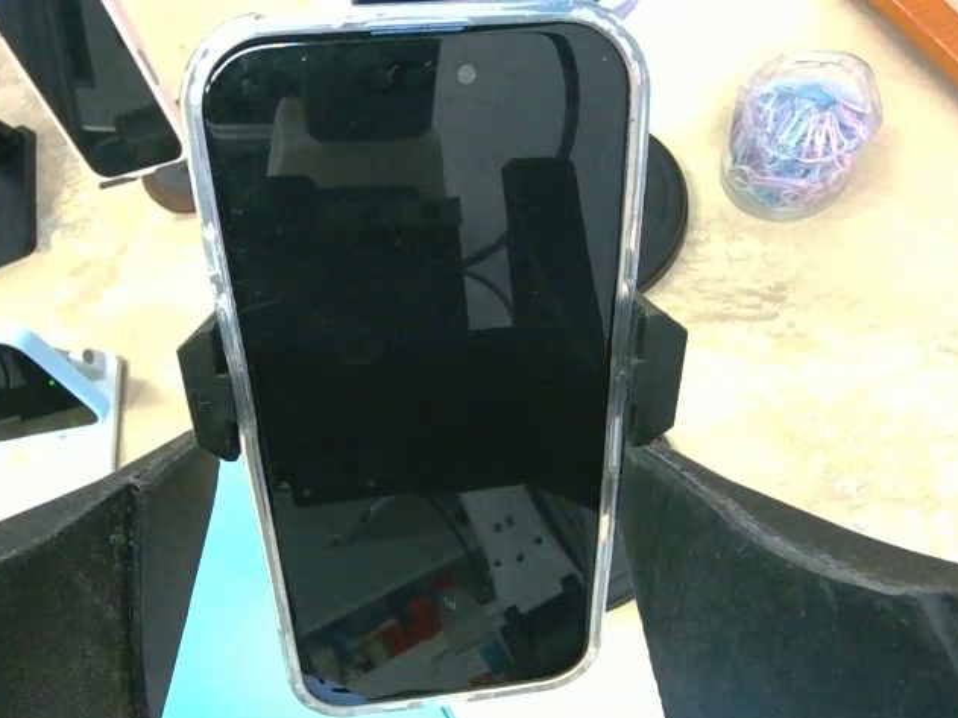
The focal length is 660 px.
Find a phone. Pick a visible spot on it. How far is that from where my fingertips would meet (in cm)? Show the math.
Where the fingertips would meet: at (412, 442), depth ≈ 15.0 cm
Phone: at (418, 135), depth ≈ 10.6 cm
Forward = object depth - fingertip depth = 10.6 - 15.0 = -4.4 cm
Right of the fingertips ≈ 0.1 cm
Down from the fingertips ≈ -5.4 cm
Distance = √(forward² + right² + down²) = √((-4.4)² + 0.1² + (-5.4)²) = 7.0 cm
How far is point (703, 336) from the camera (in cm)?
32.2
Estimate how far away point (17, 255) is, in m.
0.482
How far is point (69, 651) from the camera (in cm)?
8.6
